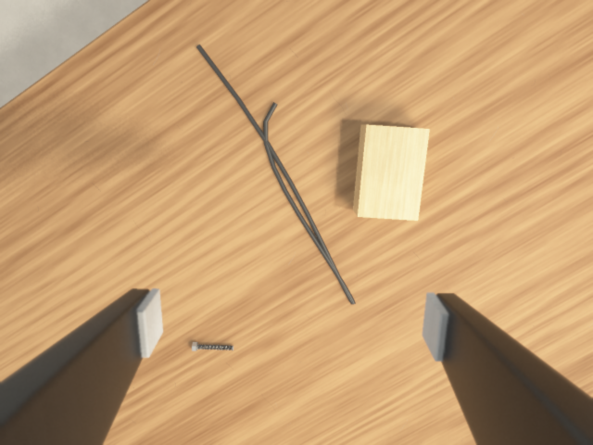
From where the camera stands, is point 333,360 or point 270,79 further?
point 333,360

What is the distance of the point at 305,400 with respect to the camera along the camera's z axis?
1.375 ft

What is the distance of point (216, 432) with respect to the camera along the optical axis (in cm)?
42.6

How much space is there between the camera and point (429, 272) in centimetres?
39.2

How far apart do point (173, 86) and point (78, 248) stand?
164mm

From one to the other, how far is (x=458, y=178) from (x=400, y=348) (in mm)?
163

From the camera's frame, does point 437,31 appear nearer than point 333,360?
Yes

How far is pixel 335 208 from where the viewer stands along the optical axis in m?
0.38

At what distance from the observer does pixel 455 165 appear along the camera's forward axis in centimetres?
37.2

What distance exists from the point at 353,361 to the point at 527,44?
1.007ft

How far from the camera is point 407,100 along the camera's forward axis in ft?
1.18

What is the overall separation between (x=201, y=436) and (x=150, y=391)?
0.07 metres

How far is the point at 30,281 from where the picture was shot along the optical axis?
39.2cm

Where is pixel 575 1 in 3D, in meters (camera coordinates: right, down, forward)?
(0.219, -0.173, 0.344)

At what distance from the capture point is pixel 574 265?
39.1cm

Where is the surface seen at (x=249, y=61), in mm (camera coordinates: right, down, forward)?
(-38, -129, 353)

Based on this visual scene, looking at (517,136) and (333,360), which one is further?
(333,360)

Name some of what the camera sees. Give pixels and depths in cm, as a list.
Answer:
- block (390, 171): 34.3 cm
- bolt (210, 347): 40.1 cm
